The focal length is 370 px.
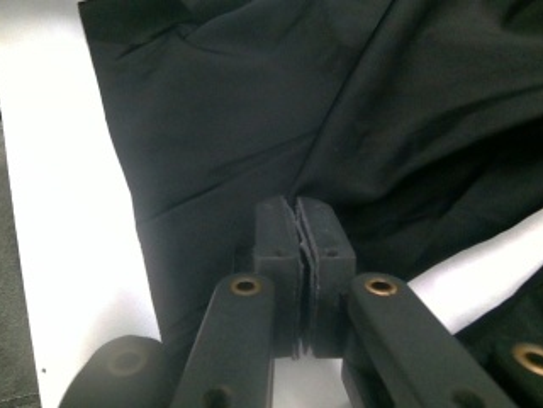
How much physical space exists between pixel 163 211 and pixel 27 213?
0.219 feet

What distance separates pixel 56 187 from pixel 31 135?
0.03 m

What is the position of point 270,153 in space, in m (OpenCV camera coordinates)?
(0.000, -0.018, 0.132)

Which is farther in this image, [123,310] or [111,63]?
[111,63]

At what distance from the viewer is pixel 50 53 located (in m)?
0.18

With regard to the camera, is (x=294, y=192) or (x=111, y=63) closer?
(x=294, y=192)

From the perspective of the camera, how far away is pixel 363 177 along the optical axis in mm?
118

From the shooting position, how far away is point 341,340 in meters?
0.08

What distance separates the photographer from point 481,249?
0.11 metres

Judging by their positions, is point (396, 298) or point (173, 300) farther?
point (173, 300)

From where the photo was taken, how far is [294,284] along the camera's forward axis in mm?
76

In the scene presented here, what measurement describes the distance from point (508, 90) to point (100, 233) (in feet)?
0.50

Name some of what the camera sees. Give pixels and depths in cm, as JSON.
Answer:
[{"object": "shorts", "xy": [255, 109], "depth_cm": 14.4}]

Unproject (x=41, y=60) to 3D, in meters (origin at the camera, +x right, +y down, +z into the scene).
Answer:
(-0.116, -0.072, 0.180)

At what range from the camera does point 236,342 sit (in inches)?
2.19

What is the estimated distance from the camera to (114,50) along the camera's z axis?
169mm

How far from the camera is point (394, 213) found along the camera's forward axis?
4.52 inches

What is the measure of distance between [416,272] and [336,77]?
0.275ft
